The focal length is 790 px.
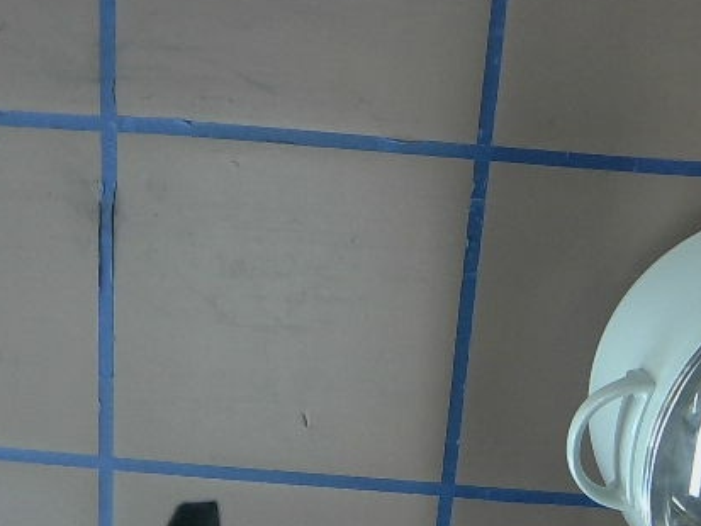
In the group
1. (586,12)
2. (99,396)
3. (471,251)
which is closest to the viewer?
(586,12)

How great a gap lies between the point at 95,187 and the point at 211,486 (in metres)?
0.221

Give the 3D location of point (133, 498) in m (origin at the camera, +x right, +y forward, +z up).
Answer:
(-0.153, 0.571, -0.166)

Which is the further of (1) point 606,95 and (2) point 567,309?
(2) point 567,309

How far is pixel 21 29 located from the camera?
19.52 inches

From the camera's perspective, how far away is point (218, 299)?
530 millimetres

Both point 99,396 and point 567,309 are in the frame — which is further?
point 99,396

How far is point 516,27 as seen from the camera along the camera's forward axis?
1.554 feet

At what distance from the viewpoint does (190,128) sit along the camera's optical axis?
0.503 m

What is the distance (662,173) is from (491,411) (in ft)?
0.638

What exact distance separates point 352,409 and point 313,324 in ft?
0.216

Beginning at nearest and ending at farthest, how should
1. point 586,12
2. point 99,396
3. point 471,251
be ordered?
1. point 586,12
2. point 471,251
3. point 99,396

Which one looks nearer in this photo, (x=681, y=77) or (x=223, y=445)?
(x=681, y=77)

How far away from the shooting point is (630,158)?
19.21 inches

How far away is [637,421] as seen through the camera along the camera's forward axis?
402mm

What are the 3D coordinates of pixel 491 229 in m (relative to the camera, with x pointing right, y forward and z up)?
(0.092, 0.505, 0.022)

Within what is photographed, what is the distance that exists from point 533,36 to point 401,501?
327 mm

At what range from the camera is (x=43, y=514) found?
579mm

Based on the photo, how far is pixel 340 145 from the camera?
0.499 metres

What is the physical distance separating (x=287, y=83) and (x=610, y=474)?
0.986ft

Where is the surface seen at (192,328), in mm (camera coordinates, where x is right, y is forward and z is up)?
(-106, 536, -44)

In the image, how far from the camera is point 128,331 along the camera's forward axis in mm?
540

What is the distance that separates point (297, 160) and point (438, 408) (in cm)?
19.3
